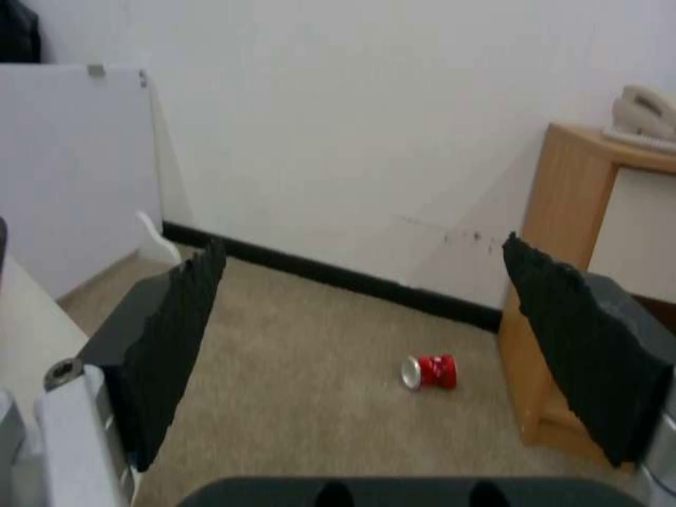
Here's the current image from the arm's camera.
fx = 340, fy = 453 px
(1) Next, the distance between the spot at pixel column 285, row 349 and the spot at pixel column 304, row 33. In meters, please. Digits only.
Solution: 0.594
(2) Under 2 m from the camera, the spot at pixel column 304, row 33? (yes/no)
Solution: Yes
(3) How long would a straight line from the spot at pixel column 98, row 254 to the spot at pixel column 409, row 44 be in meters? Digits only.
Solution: 0.898
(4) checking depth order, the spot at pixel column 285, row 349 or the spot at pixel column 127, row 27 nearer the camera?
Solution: spot at pixel column 285, row 349
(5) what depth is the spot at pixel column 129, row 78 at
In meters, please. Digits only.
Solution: 0.939
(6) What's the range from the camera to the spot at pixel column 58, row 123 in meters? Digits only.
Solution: 0.770
